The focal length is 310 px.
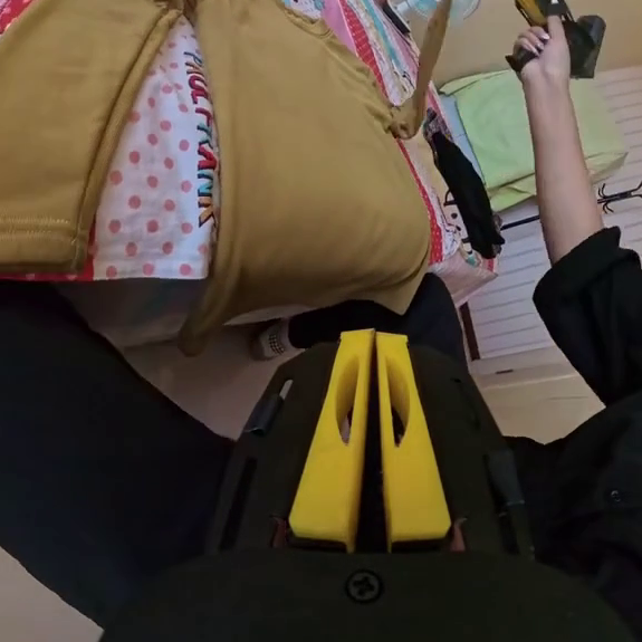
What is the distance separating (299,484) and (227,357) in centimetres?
91.5

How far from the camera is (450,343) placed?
20.99 inches

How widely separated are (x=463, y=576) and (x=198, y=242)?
24.6cm

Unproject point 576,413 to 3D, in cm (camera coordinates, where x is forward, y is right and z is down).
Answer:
(95.8, 101.9, 36.9)

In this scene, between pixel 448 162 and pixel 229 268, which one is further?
pixel 448 162

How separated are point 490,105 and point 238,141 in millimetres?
2420

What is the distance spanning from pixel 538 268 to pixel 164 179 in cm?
265.6

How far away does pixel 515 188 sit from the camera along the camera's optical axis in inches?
73.88

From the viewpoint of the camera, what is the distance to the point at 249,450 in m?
0.078

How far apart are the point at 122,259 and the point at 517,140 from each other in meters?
2.457

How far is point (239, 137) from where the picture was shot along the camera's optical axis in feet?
0.811

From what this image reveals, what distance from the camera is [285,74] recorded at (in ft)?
1.063

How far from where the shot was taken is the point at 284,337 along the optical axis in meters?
0.907

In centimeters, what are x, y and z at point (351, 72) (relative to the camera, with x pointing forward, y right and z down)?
(47.1, 3.5, -45.1)

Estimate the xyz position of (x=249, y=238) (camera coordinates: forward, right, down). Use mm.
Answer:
(267, -63, -71)

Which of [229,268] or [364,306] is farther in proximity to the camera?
[364,306]

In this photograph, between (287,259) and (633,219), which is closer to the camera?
(287,259)

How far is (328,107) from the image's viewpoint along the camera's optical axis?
383mm

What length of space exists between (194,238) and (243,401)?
2.620 ft

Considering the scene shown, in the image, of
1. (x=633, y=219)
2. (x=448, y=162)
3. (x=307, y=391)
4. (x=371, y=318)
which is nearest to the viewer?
(x=307, y=391)

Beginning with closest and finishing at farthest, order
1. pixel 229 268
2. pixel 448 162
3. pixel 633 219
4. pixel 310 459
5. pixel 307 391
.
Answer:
1. pixel 310 459
2. pixel 307 391
3. pixel 229 268
4. pixel 448 162
5. pixel 633 219

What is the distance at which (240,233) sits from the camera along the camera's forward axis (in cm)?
25.8

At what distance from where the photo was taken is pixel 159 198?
0.205 m
